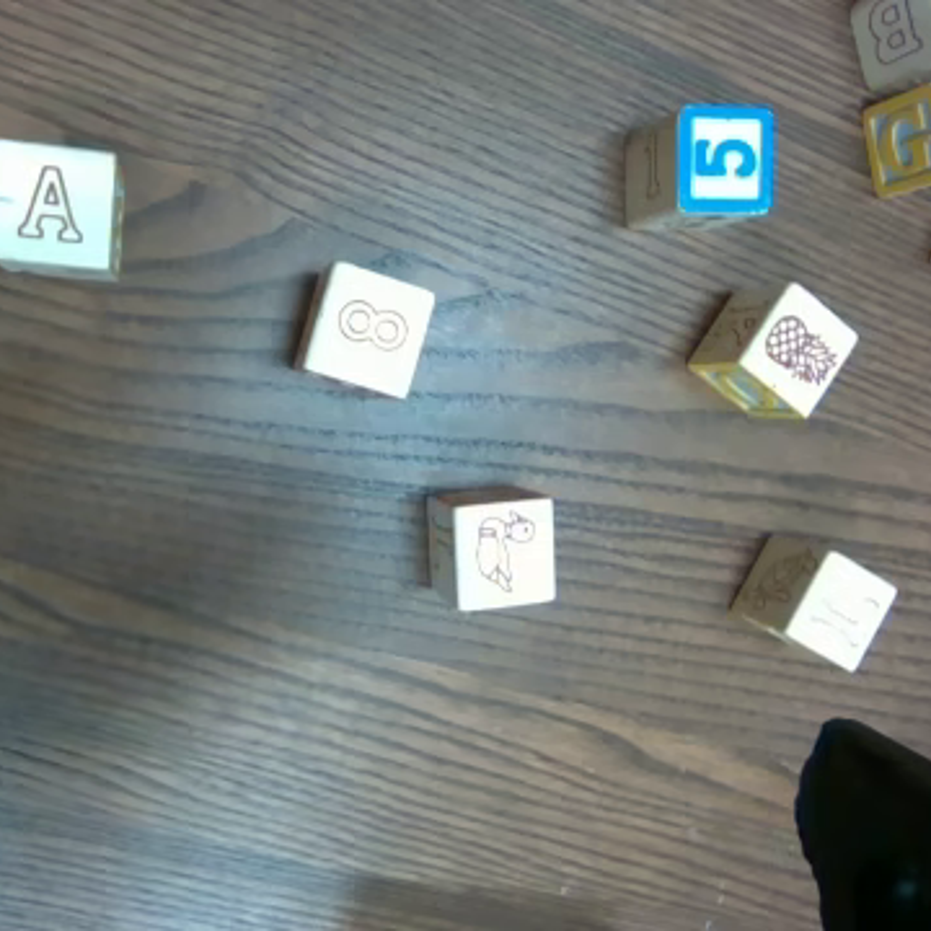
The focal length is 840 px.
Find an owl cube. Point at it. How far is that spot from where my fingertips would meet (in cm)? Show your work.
Where the fingertips would meet: at (349, 765), depth: about 9.5 cm
Owl cube: at (777, 347), depth: about 25.0 cm
Ahead = object depth - fingertip depth = 25.0 - 9.5 = 15.5 cm
Right of the fingertips: about 12.6 cm
Down from the fingertips: about -7.0 cm
Straight-line distance = sqrt(ahead^2 + right^2 + down^2) = sqrt(15.5^2 + 12.6^2 + (-7.0)^2) = 21.2 cm
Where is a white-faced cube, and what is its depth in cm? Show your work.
Location: (53, 184)
Edge pixels: (51, 276), (59, 147)
Size in pixels = sqrt((59 - 51)^2 + (276 - 147)^2) = 129 px
True size: about 3.2 cm
Distance = focal length * true size / size in pixels = 840 * 3.2 / 129 = 20.8 cm
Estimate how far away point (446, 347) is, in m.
0.26
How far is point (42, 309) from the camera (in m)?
0.24
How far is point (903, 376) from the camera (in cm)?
29.4
